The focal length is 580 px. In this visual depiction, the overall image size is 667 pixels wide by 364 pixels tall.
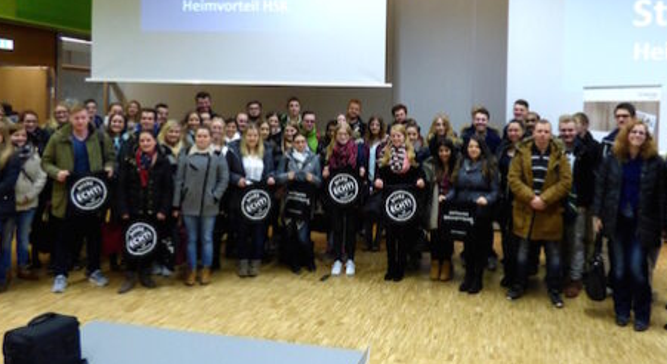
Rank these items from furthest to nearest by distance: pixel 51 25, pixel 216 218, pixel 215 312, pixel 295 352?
pixel 51 25, pixel 216 218, pixel 215 312, pixel 295 352

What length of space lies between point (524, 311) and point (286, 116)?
3.63m

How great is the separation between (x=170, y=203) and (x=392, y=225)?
77.6 inches

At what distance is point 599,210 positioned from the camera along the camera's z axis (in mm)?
4239

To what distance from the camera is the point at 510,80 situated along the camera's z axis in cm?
613

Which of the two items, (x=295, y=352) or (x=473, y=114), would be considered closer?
(x=295, y=352)

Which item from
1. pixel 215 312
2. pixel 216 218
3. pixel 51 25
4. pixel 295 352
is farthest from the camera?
pixel 51 25

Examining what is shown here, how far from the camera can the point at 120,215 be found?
5.07 m

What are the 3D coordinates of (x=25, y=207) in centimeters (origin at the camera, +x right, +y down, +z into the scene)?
(-258, 21, 501)

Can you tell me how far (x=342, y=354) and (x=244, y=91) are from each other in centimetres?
801

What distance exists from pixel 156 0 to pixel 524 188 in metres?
4.82

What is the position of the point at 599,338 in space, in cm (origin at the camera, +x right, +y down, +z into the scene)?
(187, 110, 400)

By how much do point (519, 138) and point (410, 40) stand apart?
13.3ft

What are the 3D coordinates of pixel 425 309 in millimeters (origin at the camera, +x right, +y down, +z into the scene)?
(732, 1016, 4589)

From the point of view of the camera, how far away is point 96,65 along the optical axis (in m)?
7.08

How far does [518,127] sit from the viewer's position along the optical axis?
17.1 ft

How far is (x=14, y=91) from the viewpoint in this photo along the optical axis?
9307mm

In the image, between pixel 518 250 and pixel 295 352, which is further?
pixel 518 250

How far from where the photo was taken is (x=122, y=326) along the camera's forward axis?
2039 mm

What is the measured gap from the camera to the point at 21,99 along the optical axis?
9482mm

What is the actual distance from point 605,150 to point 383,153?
1.92m

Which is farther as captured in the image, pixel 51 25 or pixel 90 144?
pixel 51 25

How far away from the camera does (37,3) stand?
889 centimetres
